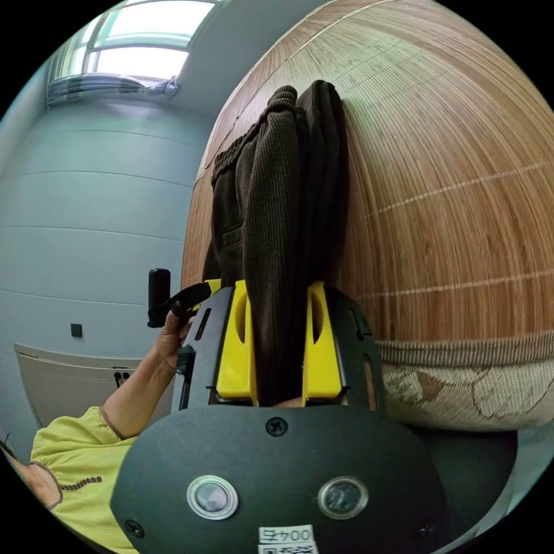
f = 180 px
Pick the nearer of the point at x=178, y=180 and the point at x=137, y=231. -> the point at x=137, y=231
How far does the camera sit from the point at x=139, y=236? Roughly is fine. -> 1.2 m
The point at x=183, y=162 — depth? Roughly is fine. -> 1.5 m
